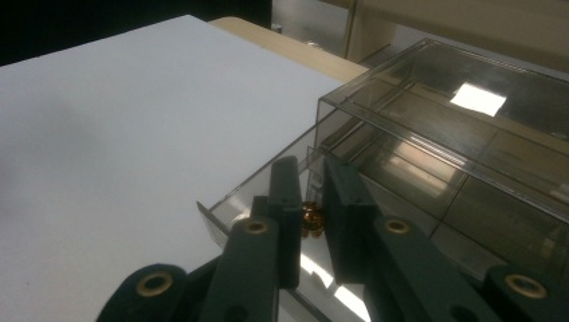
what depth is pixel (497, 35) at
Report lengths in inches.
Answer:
Depth: 43.1 inches.
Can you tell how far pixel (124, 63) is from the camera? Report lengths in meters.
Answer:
It's roughly 0.394 meters from the lens.
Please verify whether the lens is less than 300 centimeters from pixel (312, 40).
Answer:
yep
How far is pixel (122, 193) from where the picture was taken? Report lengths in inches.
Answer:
Depth: 9.5 inches.
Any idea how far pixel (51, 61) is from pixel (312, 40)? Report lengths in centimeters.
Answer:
Approximately 179.5 centimeters.
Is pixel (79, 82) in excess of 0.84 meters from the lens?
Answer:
nope
